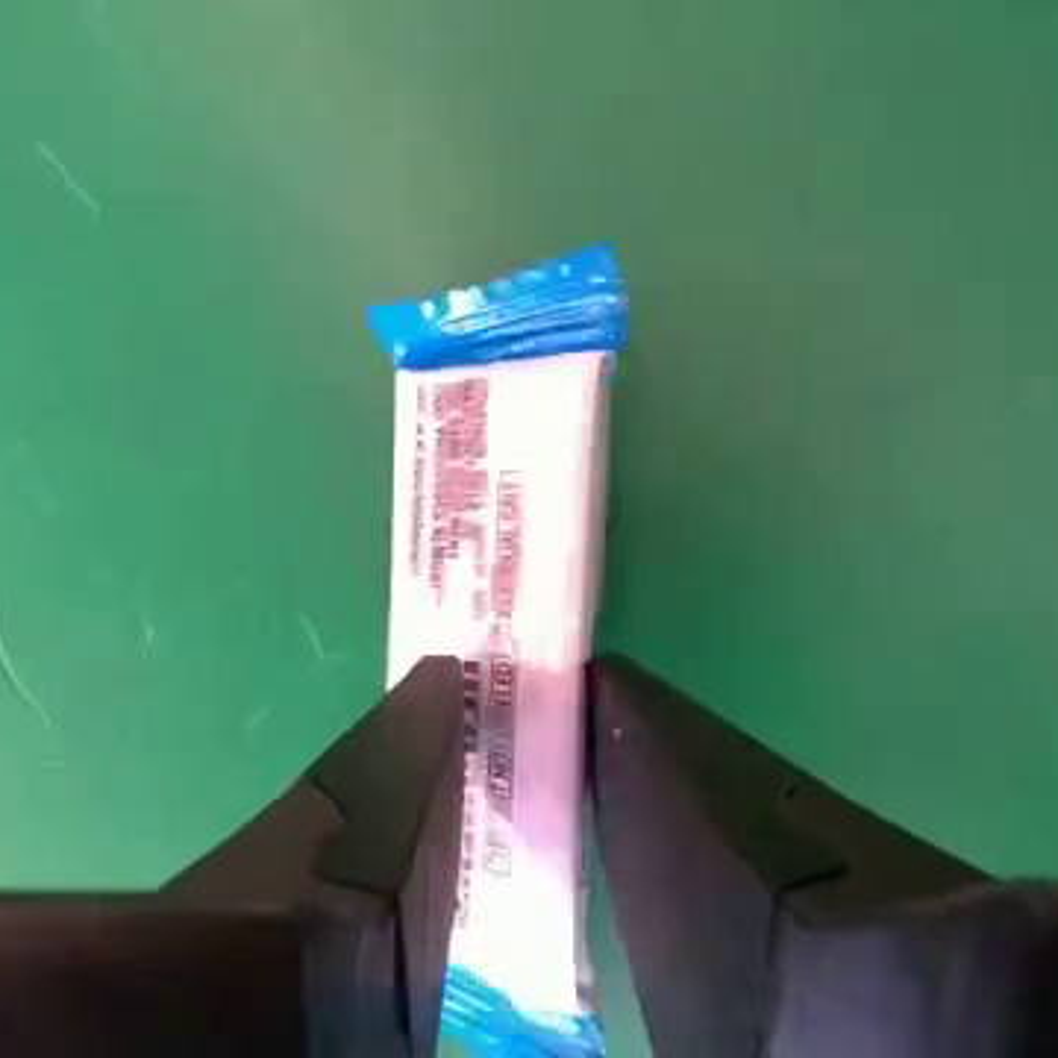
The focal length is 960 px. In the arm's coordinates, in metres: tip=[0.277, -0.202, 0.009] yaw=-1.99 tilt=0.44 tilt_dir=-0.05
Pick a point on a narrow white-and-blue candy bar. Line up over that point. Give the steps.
Narrow white-and-blue candy bar: at (501, 559)
Spot straight below the gripper: (535, 703)
Error right in the picture ≈ -0.004 m
Error up in the picture ≈ 0.016 m
Picture right, in the arm's axes = (cos(yaw), sin(yaw)) = (cos(-1.99), sin(-1.99)) = (-0.407, -0.913)
Picture up, in the arm's axes = (-sin(yaw), cos(yaw)) = (0.913, -0.407)
Move = error right * picture right + error up * picture up = -0.004 * (-0.407, -0.913) + 0.016 * (0.913, -0.407) = (0.016, -0.003) m
New position = tip + move = (0.277, -0.202) + (0.016, -0.003) = (0.293, -0.205) m
Distance to move = sqrt(0.016^2 + (-0.003)^2) = 0.016 m
Lined up already (within 0.02 m)? 0.016 < 0.02, so yes
